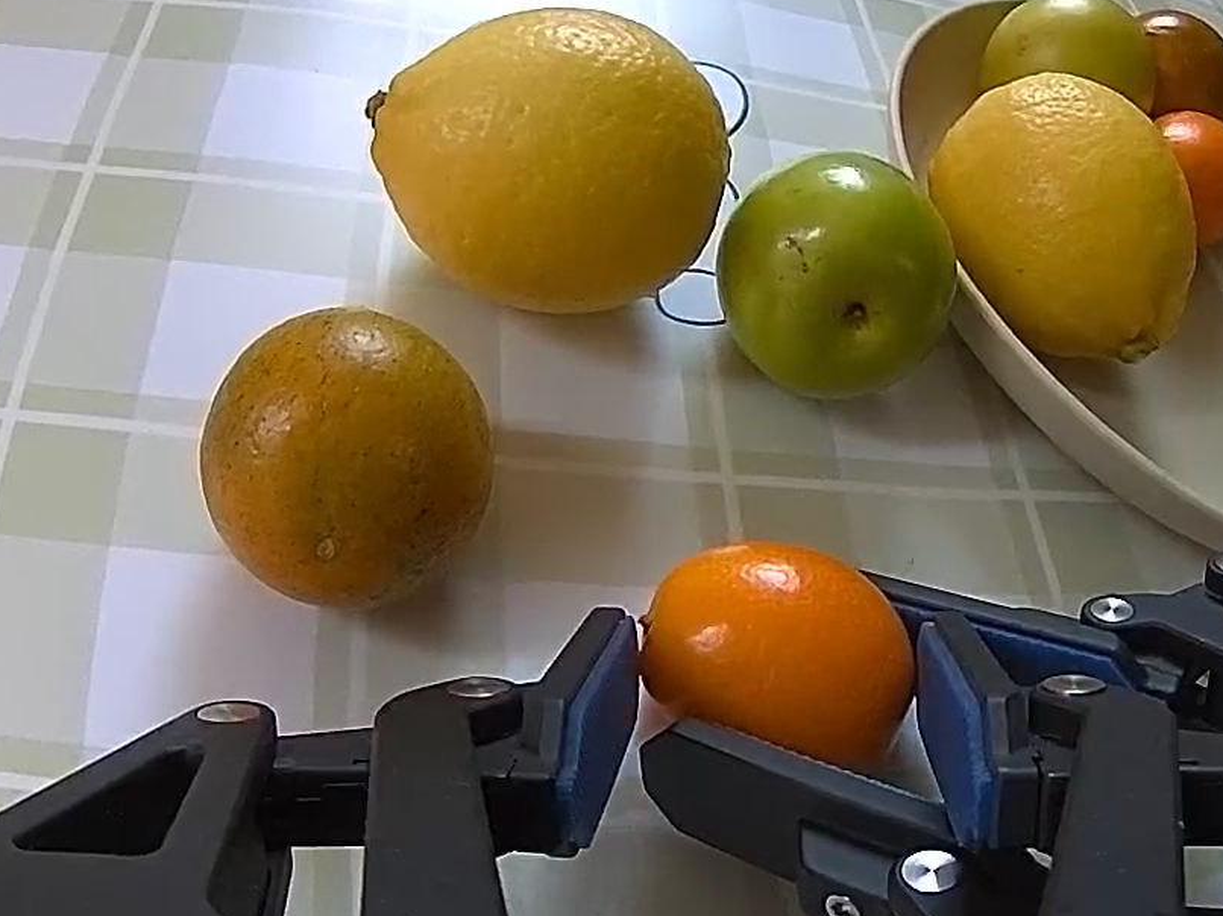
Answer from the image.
Relative to the green apple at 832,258, is steering to the left a move away from or toward it?
(A) toward
(B) away from
Answer: (B) away from
Would a camera move just long enough to touch the lemon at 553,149 be too short to touch the small orange at 1211,155?
(A) yes
(B) no
Answer: (A) yes
The green apple should sit in the middle of the final image. Trimming is not allowed, only adding canvas: which side, right or left?
(A) right
(B) left
Answer: (A) right
Does nudging the small orange at 1211,155 on its left side, as the camera sees it, move it closer or farther, relative to the lemon?
(A) closer
(B) farther
Answer: (B) farther
Suppose the small orange at 1211,155 gets nudged to the right in the picture; would it end up more centred?
(A) no
(B) yes
Answer: (A) no
